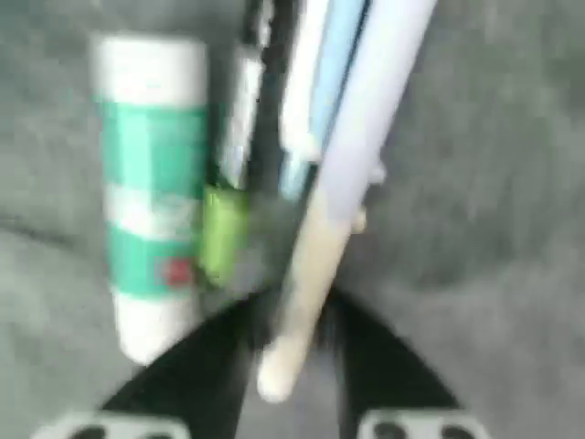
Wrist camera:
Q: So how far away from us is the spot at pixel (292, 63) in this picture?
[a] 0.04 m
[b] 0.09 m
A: b
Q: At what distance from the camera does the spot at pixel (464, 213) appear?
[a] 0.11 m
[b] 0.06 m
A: a
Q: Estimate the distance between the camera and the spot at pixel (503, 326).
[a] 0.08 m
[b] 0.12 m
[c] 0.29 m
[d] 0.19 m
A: b
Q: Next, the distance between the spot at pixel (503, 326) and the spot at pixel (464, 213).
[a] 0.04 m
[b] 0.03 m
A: a
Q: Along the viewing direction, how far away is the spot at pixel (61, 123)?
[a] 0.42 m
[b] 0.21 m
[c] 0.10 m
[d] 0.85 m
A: c
